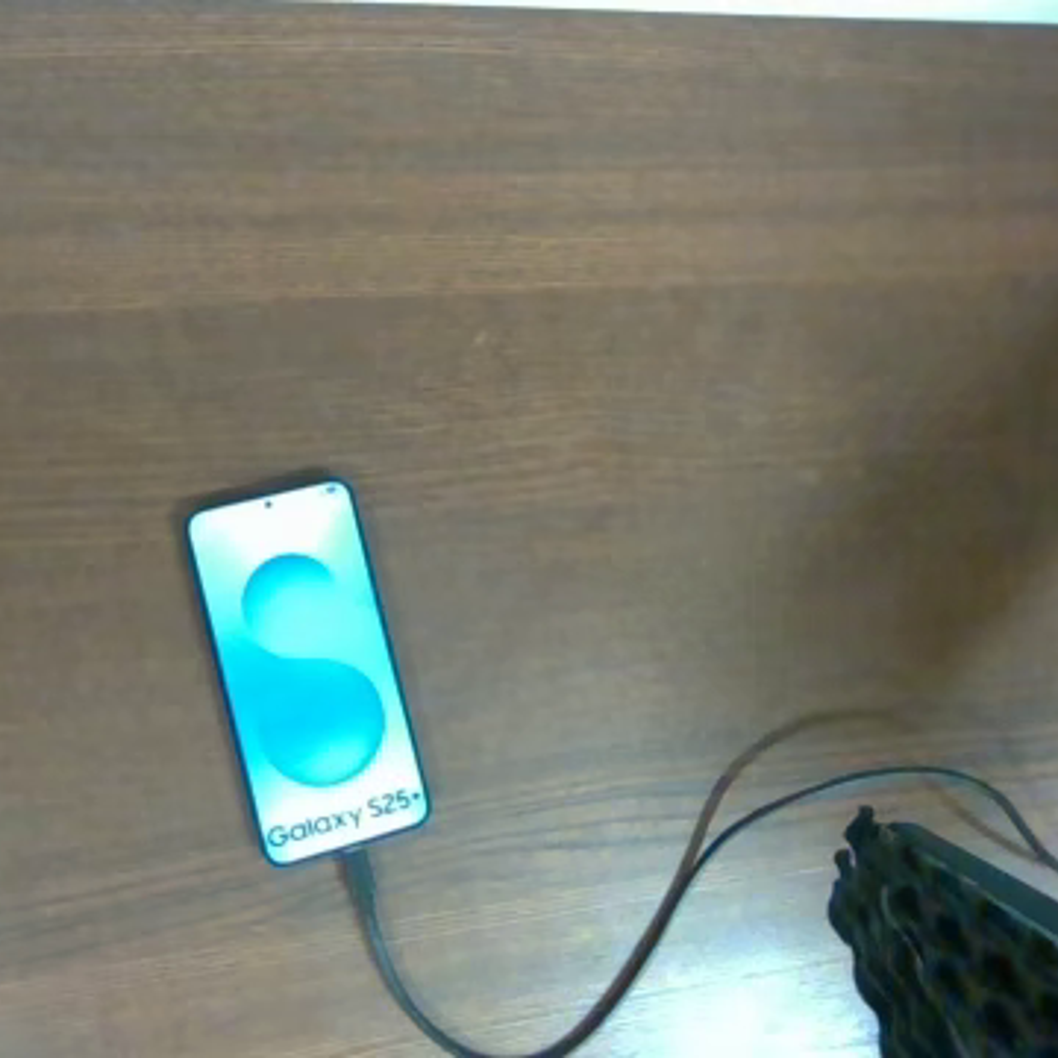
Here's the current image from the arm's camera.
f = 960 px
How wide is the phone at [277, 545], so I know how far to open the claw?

Just about 7.4 cm.

